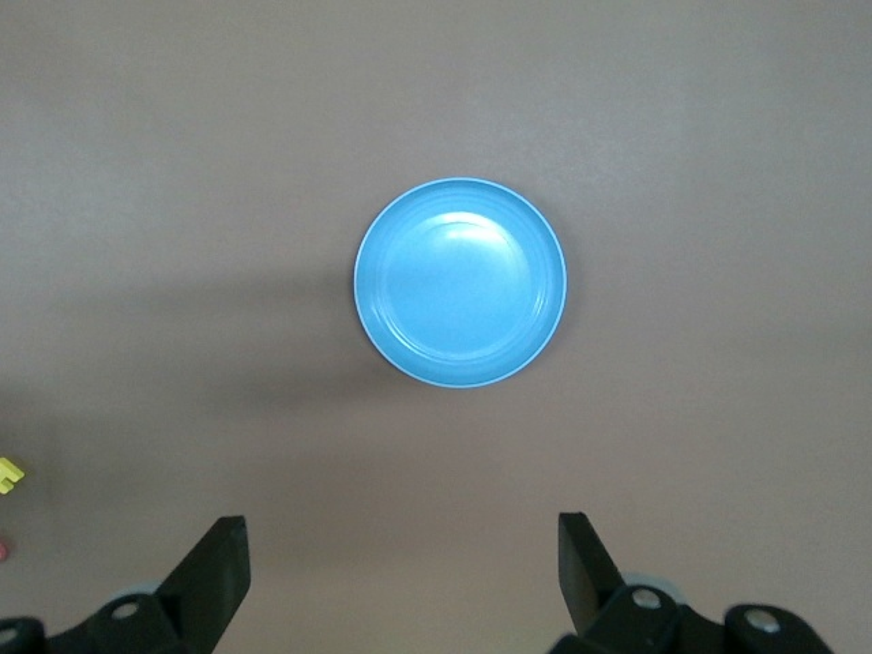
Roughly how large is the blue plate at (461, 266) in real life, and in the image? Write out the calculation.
Real size ≈ 19.7 cm
Edges: (354, 283), (566, 283)
Apparent size = 566 - 354 = 212 px
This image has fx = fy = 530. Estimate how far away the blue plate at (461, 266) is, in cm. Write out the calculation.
Depth = focal length × real size / apparent size = 530 × 19.7 / 212 = 49.2 cm
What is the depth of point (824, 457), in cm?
53.9
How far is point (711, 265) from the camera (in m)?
0.502
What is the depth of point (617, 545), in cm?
56.9
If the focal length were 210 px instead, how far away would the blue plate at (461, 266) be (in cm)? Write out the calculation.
Depth = focal length × real size / apparent size = 210 × 19.7 / 212 = 19.5 cm
